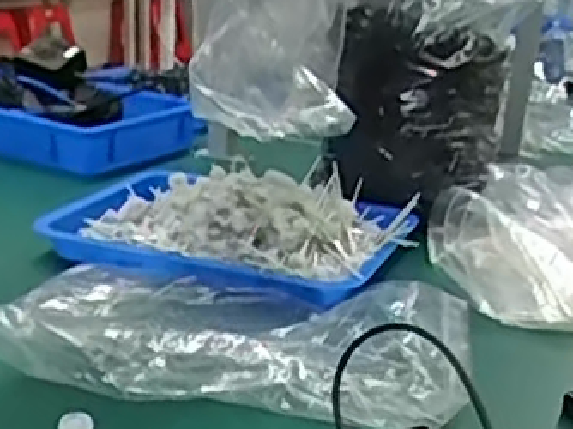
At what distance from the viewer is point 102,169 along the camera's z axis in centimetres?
122.6

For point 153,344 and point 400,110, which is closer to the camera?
point 153,344

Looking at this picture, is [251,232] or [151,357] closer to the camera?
[151,357]

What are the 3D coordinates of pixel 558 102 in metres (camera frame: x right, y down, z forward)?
(0.596, -0.246, 2.131)

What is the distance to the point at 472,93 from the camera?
107.3 centimetres

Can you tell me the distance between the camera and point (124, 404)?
651 millimetres

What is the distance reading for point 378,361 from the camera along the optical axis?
0.72 m

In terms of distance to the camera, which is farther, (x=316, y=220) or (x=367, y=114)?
(x=367, y=114)

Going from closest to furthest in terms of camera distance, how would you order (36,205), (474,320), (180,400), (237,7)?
(237,7), (180,400), (474,320), (36,205)

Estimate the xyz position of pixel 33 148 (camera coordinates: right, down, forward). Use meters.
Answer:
(-0.315, -0.082, 1.238)

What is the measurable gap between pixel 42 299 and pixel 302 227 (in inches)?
9.36

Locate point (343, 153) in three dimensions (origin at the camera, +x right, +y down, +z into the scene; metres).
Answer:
(0.063, -0.067, 1.075)

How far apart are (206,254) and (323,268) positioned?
10.6cm

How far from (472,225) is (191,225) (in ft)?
1.02

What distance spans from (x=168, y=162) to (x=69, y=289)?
1.432ft

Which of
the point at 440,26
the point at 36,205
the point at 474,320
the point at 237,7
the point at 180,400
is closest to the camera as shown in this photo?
the point at 237,7

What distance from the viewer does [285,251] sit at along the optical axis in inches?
34.23

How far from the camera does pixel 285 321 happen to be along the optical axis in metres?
0.82

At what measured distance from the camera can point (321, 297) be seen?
82.9 centimetres

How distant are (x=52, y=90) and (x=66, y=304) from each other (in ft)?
2.14

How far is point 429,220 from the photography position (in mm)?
1049

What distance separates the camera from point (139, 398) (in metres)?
0.66
